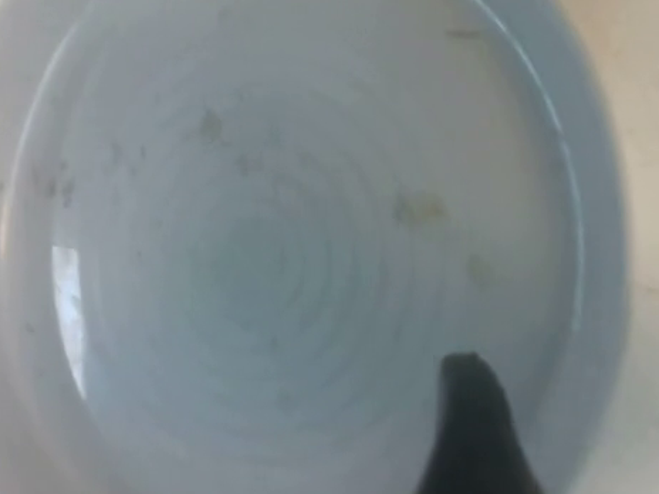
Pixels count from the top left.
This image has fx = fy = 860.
Distance of the spot at <283, 102> from camera < 27 cm?
Options: Yes | No
Yes
Can you tell how far the spot at <634, 223> is from the camera?
Options: 17.9 cm | 5.4 cm | 9.8 cm
17.9 cm
Looking at this photo, what's the depth of the spot at <372, 66>?
Options: 20.4 cm | 43.4 cm
20.4 cm
How far does the camera sit from the spot at <317, 100>?
Options: 70.3 cm | 38.4 cm | 20.9 cm | 11.4 cm
20.9 cm
